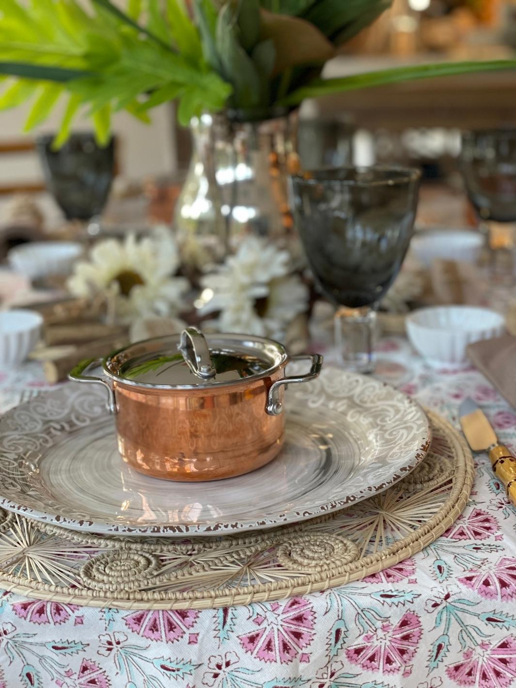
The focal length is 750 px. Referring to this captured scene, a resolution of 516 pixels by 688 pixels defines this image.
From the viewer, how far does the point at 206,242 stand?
0.81 m

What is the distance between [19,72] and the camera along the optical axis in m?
0.76

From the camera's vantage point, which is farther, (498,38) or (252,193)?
(498,38)

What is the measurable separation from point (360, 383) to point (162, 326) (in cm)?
23

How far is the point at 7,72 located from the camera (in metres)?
0.76

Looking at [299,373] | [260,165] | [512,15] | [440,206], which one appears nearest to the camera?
[299,373]

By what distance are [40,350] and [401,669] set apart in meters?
0.49

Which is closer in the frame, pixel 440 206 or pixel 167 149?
pixel 440 206

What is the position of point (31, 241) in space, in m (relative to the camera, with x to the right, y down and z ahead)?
(-0.35, -0.16, 1.17)

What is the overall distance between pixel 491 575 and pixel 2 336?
48cm

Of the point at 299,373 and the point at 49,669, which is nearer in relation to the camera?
the point at 49,669

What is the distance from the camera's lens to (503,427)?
52 cm

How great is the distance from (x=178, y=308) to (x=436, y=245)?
0.42 metres

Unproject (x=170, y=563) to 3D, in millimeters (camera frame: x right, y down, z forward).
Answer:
(-41, 104, 358)

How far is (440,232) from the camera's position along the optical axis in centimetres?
111

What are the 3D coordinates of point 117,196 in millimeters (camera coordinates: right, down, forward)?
(-295, -310, 1585)

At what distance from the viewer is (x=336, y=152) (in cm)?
124

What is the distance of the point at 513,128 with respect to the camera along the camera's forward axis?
89 centimetres

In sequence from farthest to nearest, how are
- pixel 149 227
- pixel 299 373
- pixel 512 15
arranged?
1. pixel 512 15
2. pixel 149 227
3. pixel 299 373

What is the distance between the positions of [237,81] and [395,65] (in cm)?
295

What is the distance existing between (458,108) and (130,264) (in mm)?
3066

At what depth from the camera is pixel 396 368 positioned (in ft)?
2.17

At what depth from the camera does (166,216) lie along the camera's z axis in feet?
4.39
